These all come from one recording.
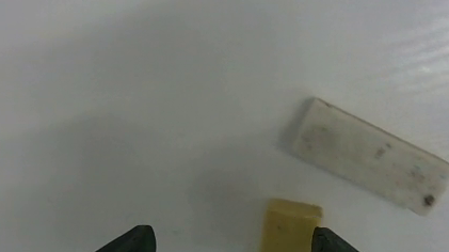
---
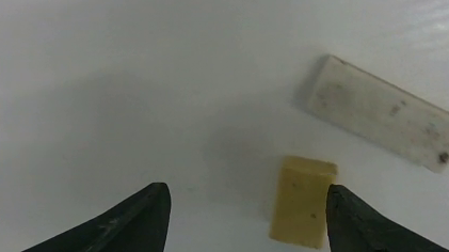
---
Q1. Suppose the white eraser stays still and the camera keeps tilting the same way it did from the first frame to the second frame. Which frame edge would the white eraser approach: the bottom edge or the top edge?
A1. the top edge

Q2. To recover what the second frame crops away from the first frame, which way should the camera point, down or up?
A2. up

